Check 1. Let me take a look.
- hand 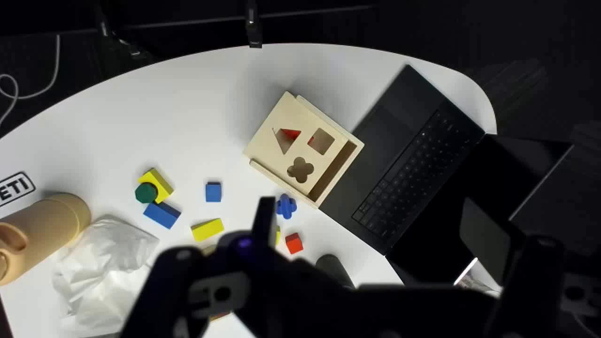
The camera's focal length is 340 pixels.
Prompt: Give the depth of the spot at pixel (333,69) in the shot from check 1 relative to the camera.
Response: 675 millimeters

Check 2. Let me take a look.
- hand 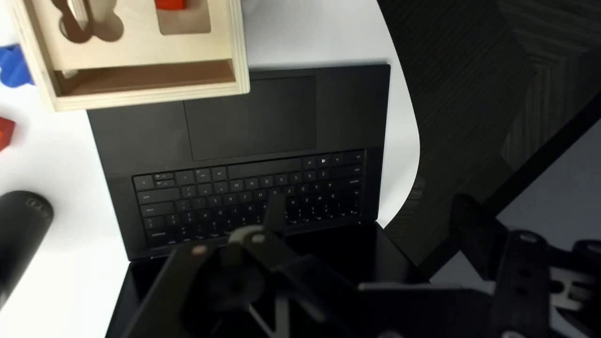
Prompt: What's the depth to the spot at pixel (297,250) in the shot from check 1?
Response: 725 millimeters

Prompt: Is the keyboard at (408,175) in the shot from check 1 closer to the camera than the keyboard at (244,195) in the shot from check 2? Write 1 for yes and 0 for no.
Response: 0

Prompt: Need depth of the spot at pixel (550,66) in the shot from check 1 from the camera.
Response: 1615 millimeters

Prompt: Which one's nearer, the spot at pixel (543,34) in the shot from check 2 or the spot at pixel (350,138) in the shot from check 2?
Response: The spot at pixel (350,138) in the shot from check 2

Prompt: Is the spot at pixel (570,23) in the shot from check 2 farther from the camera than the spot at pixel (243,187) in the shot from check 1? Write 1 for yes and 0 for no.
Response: 1

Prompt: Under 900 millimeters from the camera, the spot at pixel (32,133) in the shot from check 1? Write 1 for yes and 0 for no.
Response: 1

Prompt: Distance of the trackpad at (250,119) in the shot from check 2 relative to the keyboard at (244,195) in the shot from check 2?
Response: 99 millimeters

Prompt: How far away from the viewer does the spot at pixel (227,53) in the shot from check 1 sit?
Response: 644 millimeters

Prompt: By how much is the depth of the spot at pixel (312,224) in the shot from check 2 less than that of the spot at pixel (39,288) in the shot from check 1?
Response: 201 millimeters

